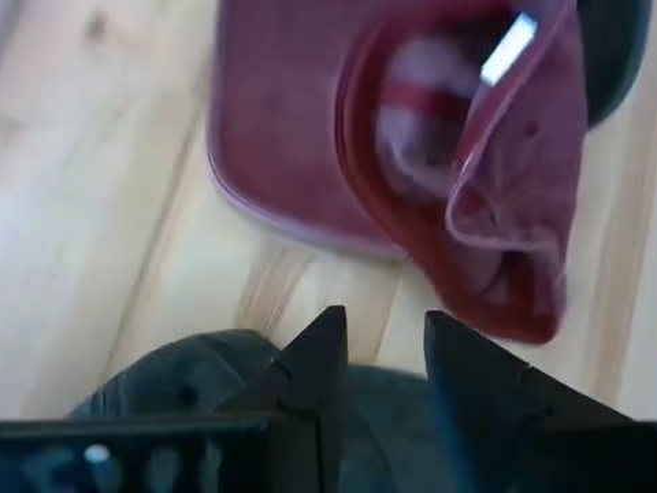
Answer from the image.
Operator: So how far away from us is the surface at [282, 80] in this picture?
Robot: 0.259 metres
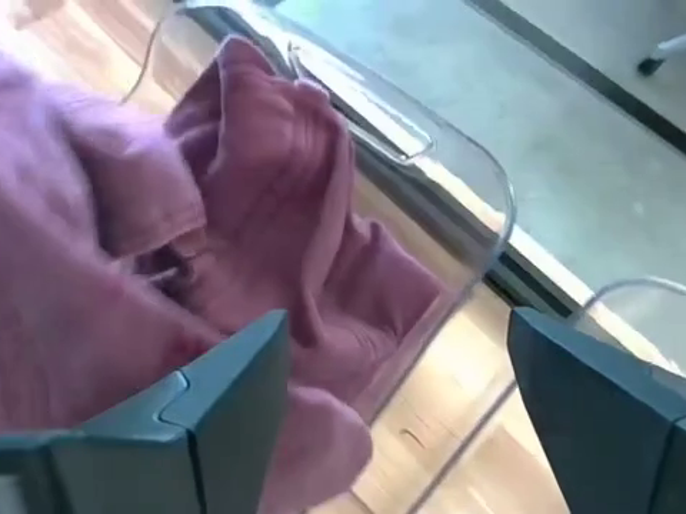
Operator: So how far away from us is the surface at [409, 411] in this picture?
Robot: 0.237 metres
